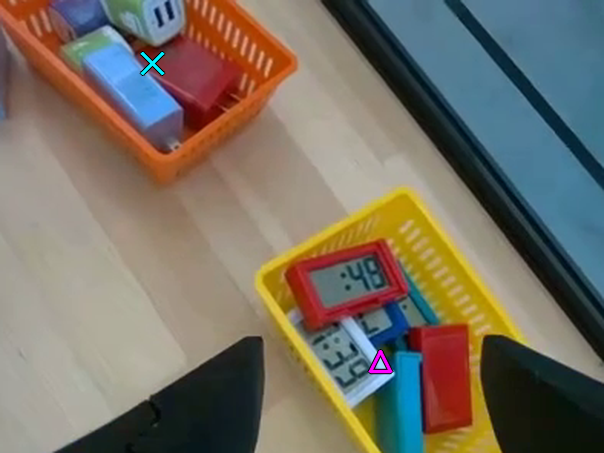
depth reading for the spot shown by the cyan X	30.9 centimetres.
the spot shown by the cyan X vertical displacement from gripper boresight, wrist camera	6.9 centimetres up.
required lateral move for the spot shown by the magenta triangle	Right.
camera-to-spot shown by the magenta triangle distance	27.3 centimetres.
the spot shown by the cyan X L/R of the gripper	Left.
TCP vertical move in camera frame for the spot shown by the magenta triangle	Down.
